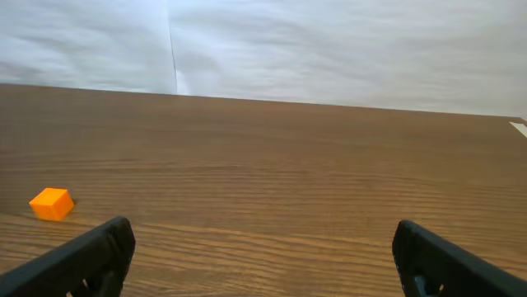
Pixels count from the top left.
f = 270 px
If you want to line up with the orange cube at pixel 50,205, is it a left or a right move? Left
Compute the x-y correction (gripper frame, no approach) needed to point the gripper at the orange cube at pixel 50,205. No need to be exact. Left by 24cm, then down by 12cm
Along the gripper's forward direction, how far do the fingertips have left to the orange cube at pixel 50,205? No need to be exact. 16cm
